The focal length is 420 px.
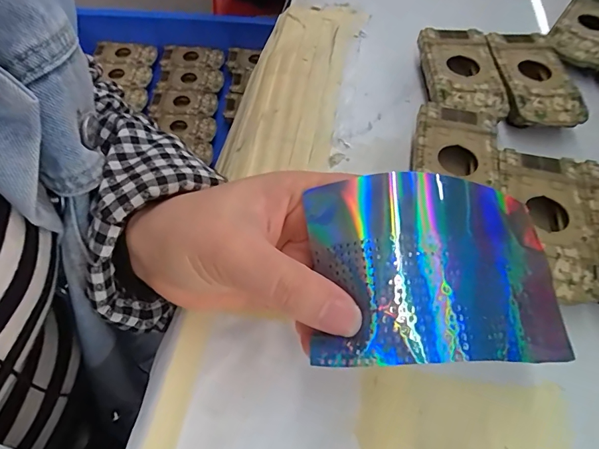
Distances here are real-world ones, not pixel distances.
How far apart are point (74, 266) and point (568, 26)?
15.92 inches

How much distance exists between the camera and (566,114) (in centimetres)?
29.0

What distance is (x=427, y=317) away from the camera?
15.2cm

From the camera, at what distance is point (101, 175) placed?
0.20 m

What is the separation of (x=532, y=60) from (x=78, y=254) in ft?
1.12

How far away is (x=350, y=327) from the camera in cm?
15.7

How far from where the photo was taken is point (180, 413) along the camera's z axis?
196 millimetres

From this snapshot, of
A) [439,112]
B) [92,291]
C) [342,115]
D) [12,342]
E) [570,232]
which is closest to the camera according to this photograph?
[12,342]

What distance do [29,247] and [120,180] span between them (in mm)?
48

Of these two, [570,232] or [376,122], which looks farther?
[376,122]

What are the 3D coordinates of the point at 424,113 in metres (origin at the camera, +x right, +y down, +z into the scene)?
(0.083, -0.074, 0.277)

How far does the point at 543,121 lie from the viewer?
0.942 ft

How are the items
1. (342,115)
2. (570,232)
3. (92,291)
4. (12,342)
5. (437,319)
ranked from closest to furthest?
(437,319) → (12,342) → (92,291) → (570,232) → (342,115)

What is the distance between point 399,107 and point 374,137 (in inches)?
1.52

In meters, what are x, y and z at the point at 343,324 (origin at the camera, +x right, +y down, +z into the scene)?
(0.017, 0.038, 0.157)

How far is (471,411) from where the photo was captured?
0.20 meters

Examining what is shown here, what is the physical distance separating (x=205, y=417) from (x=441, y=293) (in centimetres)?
12.4

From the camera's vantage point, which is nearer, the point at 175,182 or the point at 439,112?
the point at 175,182

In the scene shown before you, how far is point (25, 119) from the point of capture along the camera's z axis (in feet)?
0.52

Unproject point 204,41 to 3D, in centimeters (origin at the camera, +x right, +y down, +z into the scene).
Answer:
(-15.7, -30.3, 68.9)

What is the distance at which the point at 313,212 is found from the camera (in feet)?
0.61
